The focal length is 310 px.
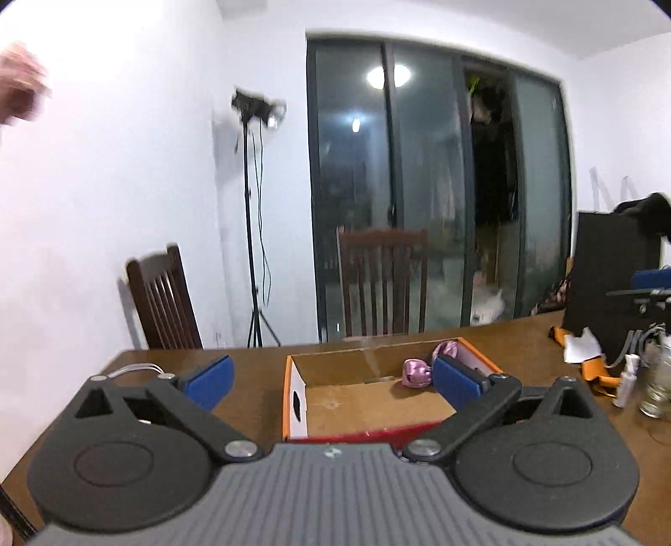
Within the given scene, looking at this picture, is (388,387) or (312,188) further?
(312,188)

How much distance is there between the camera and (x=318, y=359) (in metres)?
0.545

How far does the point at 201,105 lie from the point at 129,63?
2.734 ft

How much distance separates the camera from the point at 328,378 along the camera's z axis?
0.551 m

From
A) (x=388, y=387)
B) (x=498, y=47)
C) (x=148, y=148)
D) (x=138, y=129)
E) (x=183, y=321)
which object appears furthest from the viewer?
(x=498, y=47)

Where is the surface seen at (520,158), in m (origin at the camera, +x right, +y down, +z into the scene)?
(1.506, -0.986, 2.067)

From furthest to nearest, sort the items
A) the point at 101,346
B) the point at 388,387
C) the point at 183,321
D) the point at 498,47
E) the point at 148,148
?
the point at 498,47 > the point at 183,321 > the point at 148,148 > the point at 101,346 > the point at 388,387

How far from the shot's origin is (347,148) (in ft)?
6.589

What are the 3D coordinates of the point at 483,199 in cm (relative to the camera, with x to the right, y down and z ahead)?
(127.0, -69.1, 238.4)

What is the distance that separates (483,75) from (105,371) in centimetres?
298.5

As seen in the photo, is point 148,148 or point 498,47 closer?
point 148,148

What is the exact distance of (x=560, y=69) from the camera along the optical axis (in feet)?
5.965

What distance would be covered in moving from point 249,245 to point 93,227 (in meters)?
1.166

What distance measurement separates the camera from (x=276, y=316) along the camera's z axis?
2064 millimetres

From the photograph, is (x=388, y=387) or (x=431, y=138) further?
(x=431, y=138)

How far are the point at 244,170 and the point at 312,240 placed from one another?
2.052ft

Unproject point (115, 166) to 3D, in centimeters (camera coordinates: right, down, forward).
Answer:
(-60.9, -32.0, 67.6)

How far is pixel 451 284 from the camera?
7.660 feet

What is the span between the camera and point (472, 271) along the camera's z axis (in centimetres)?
225.2

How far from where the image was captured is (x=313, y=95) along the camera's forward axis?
1.845m

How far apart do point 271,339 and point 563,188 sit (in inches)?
108.73

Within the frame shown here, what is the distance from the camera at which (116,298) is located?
693 mm

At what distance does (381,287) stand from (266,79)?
1.523 meters
